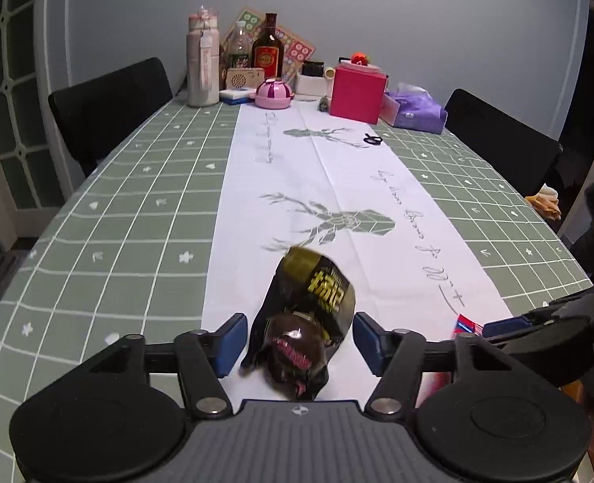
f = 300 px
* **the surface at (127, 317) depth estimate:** 8.2in.
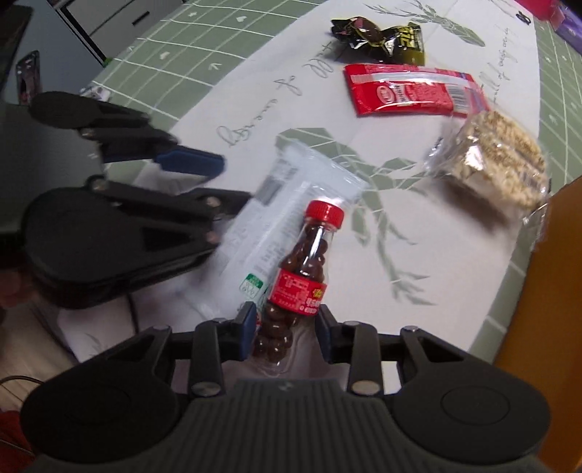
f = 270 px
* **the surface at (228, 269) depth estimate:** 6.9in.
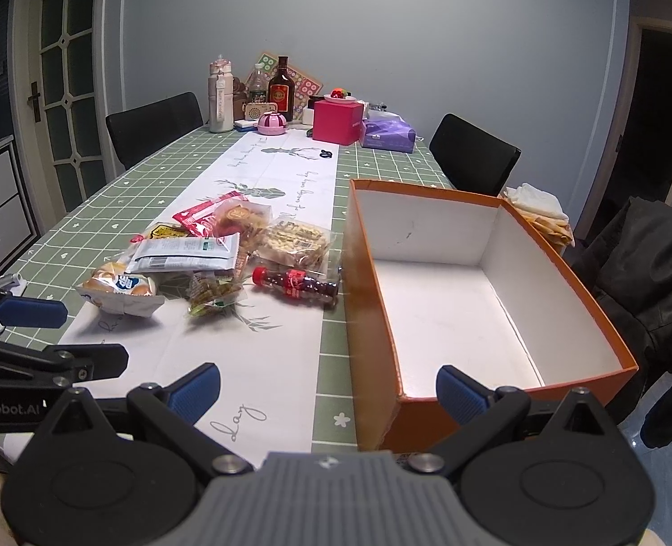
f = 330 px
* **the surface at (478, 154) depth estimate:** 31.8in.
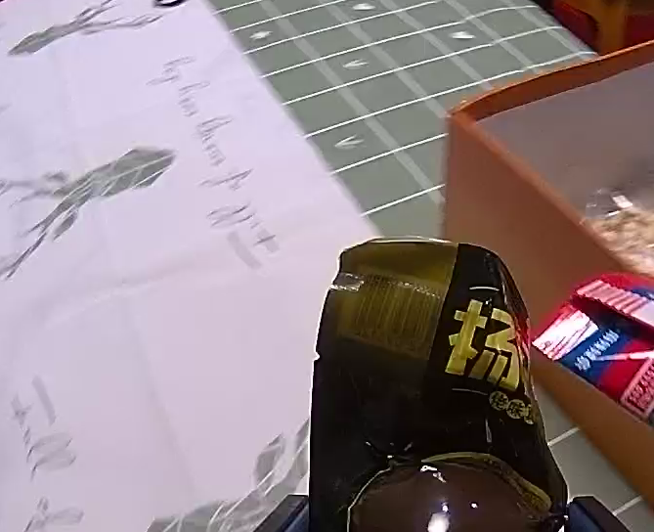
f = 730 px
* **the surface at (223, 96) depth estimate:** 22.2in.
